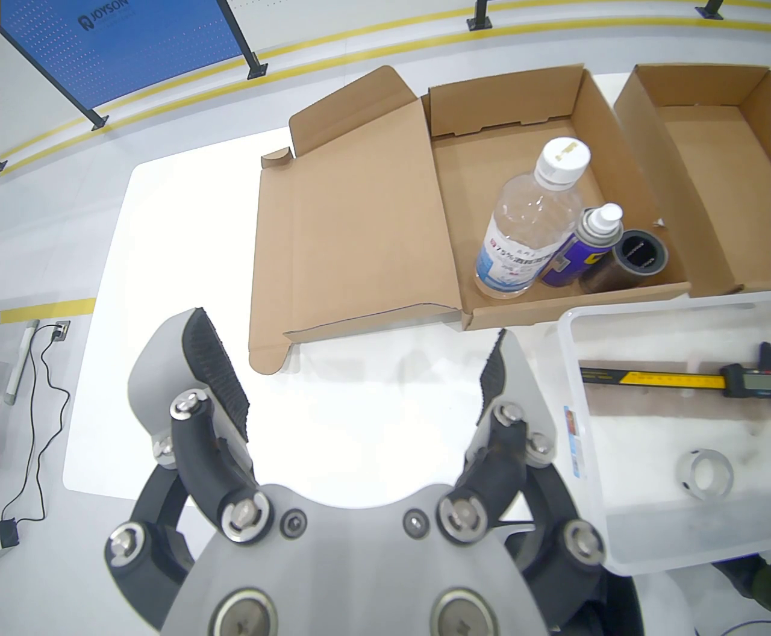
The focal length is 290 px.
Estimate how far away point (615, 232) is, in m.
0.24
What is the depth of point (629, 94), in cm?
34.4
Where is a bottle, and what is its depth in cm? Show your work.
Location: (539, 206)
Opposite edges: (498, 201), (569, 233)
Size in the image = √((569 - 498)² + (233 - 201)²) = 78 px
Actual size ≈ 6.2 cm
Distance from the camera = focal length · actual size / size in the image = 290 · 6.2 / 78 = 23.1 cm
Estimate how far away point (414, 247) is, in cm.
32.5
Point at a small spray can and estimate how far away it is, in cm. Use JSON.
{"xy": [600, 228], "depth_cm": 24.2}
